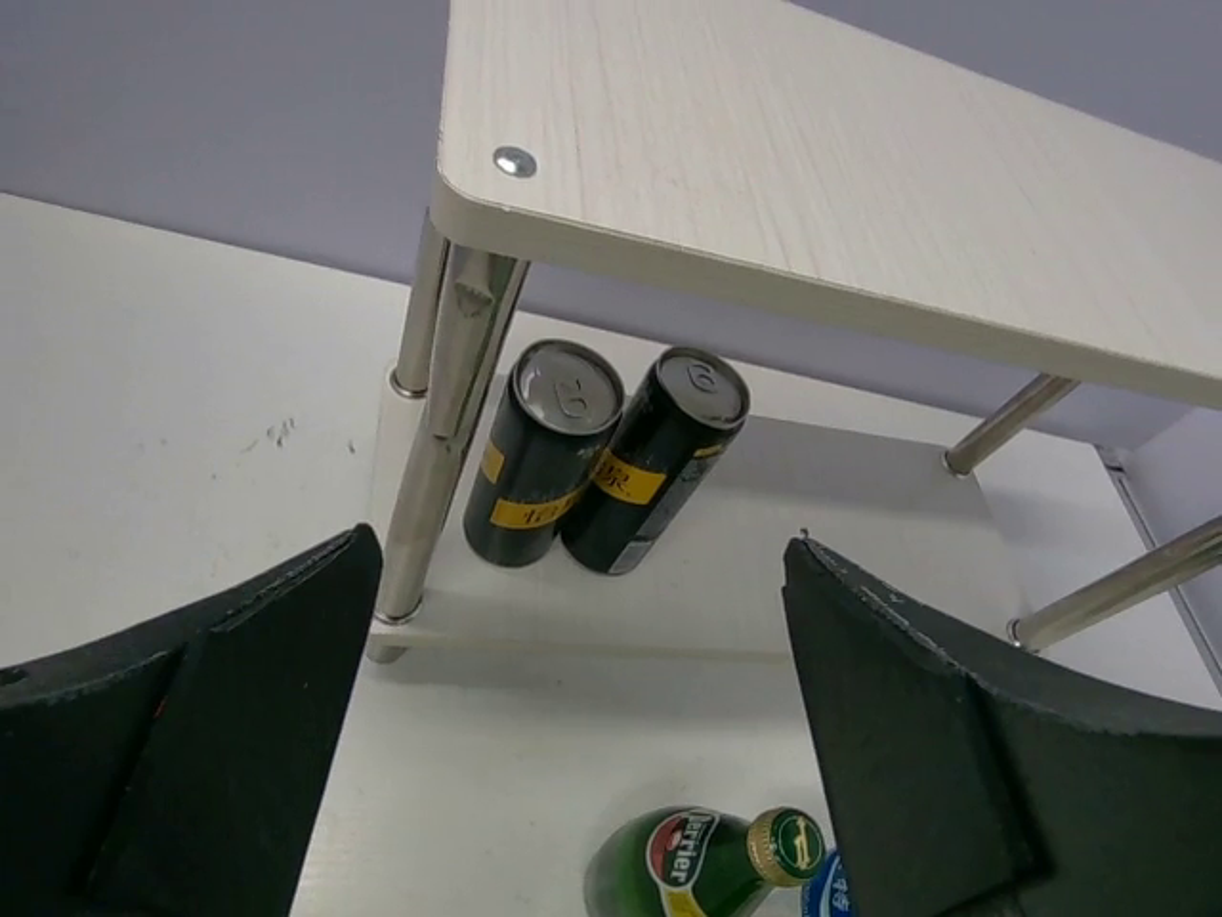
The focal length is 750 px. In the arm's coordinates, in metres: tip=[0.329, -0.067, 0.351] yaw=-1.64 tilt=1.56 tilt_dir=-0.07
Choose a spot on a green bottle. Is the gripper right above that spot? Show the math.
Green bottle: pixel (676, 860)
Going straight down, the gripper lands at: (382, 863)
Offset right in the picture ≈ 0.120 m
Offset up in the picture ≈ -0.009 m
Picture right, in the arm's axes = (cos(yaw), sin(yaw)) = (cos(-1.64), sin(-1.64)) = (-0.069, -0.998)
Picture up, in the arm's axes = (-sin(yaw), cos(yaw)) = (0.998, -0.069)
Move = offset right × picture right + offset up × picture up = 0.120 × (-0.069, -0.998) + (-0.009) × (0.998, -0.069) = (-0.017, -0.119) m
Target = tip + move = (0.329, -0.067) + (-0.017, -0.119) = (0.312, -0.186) m
Length of the move = √((-0.017)² + (-0.119)²) = 0.120 m
Lined up (within 0.02 m)? 0.120 ≥ 0.02, so no
